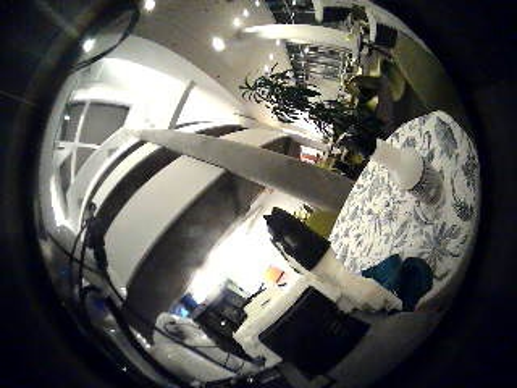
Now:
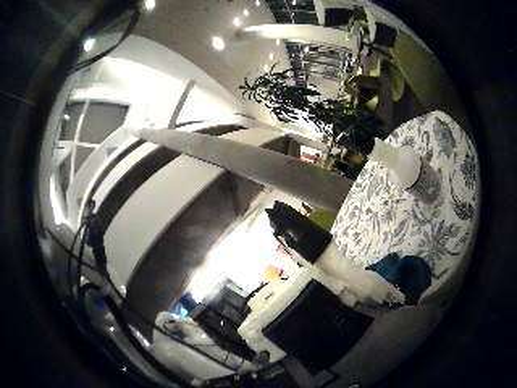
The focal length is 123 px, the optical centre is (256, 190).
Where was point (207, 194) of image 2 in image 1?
[208, 195]
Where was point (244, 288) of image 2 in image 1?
[245, 289]
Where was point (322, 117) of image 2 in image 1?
[322, 117]
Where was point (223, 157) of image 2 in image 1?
[224, 158]
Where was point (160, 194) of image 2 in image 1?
[161, 195]
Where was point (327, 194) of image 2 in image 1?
[328, 195]
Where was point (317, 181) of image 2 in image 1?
[318, 182]
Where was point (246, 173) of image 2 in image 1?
[246, 174]
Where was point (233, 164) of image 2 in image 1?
[233, 164]
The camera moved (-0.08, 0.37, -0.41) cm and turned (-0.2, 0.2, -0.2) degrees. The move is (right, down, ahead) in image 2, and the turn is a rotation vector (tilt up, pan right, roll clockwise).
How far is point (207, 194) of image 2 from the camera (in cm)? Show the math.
In image 1: (208, 195)
Lens distortion: small
Without the rotation = (208, 195) rotated by (0.2, -0.2, 0.2) degrees = (207, 194)
Disparity in x = 207 − 207 = 0 px, too small to triangulate
Depth by eye ≈ 201.2 cm
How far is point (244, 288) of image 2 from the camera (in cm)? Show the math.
In image 1: (245, 289)
Lens distortion: too large to triangulate
Depth by eye ≈ 383.2 cm
